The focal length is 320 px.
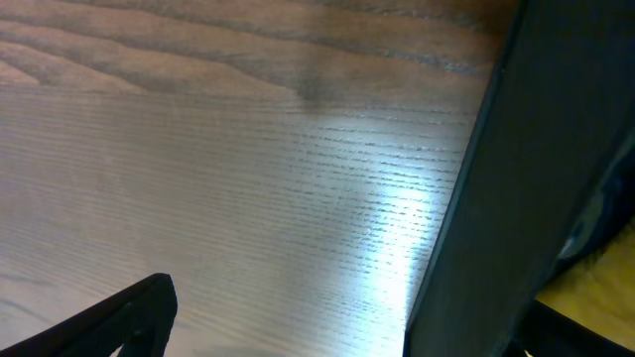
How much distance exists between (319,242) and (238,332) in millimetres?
114

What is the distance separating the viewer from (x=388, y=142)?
0.449 feet

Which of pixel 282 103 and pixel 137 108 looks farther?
pixel 137 108

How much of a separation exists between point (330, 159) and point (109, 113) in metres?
0.128

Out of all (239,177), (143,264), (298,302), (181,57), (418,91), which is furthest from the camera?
(143,264)

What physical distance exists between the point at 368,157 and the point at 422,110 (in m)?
0.030

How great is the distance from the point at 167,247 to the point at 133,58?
0.120m

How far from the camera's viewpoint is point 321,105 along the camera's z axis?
139 mm

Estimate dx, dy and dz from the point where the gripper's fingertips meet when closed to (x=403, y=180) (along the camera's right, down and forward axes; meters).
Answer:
(0.038, -0.033, 0.047)

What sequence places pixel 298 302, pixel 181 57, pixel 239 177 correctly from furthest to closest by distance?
pixel 298 302, pixel 239 177, pixel 181 57

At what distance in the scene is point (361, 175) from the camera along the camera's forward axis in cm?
14.7

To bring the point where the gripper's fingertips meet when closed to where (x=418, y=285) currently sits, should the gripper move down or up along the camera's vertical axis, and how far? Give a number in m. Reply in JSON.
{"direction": "down", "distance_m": 0.021}

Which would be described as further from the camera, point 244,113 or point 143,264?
point 143,264

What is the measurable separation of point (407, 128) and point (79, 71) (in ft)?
0.568

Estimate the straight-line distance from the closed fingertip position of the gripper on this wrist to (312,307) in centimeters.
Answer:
11.0

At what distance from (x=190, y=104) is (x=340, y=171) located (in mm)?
81

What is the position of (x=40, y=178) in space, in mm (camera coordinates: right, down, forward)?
(-197, 0, 224)

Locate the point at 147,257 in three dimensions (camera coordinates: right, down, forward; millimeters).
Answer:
(-121, 55, 225)

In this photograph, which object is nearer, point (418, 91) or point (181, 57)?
point (418, 91)

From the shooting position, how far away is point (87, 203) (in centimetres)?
21.9

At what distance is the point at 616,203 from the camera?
115 mm

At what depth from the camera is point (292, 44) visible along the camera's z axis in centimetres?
13.1

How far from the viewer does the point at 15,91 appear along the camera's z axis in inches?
7.60

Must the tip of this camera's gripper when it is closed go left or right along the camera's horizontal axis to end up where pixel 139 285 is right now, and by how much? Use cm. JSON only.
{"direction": "left", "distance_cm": 4.8}

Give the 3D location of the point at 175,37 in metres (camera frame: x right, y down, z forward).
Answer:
(-0.066, -0.064, 0.145)

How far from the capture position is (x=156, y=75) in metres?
0.158

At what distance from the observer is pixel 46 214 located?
24.1 cm
